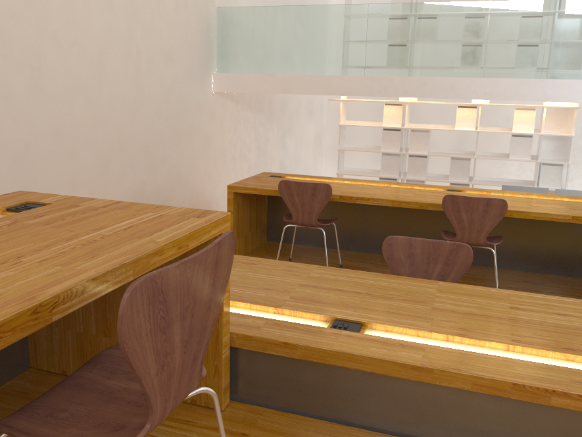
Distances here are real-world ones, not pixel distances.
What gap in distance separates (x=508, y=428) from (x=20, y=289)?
4.18 ft

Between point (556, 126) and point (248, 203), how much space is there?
4.61m

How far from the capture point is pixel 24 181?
4.28 meters

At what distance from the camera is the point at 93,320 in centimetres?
185

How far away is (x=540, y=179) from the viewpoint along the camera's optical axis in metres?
7.25

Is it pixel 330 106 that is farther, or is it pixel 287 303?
pixel 330 106

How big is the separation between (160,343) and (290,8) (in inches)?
247

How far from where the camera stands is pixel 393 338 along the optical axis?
5.81ft

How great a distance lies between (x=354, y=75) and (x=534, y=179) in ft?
8.99

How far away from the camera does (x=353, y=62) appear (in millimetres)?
6542

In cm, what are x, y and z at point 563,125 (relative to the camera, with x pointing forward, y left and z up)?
(726, -336, 115)

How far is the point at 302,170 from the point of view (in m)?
10.9

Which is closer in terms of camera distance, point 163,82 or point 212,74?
point 163,82

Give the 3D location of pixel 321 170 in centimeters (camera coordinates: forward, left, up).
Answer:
(1211, -63, 100)

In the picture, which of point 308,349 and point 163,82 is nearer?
point 308,349

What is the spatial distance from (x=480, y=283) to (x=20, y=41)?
3699mm

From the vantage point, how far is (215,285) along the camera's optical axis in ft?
3.56

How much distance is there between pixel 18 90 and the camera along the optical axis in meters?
4.14

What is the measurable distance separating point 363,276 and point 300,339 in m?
0.66

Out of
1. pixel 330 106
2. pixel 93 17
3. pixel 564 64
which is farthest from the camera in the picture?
pixel 330 106

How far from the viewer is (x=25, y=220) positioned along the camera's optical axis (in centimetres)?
150

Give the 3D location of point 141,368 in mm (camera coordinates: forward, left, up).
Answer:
(900, 231, -232)

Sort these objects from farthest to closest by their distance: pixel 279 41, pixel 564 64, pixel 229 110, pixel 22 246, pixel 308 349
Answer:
pixel 229 110 → pixel 279 41 → pixel 564 64 → pixel 308 349 → pixel 22 246
